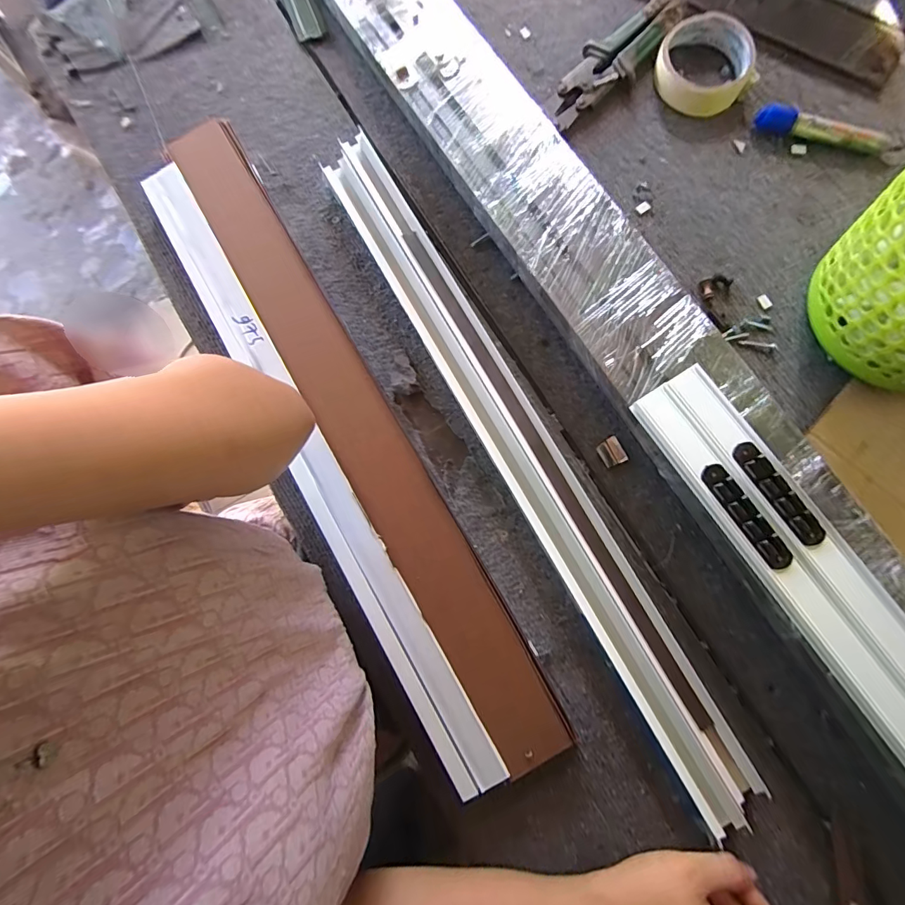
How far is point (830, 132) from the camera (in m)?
0.396
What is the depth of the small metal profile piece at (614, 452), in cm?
37.7
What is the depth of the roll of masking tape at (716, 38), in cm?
41.8
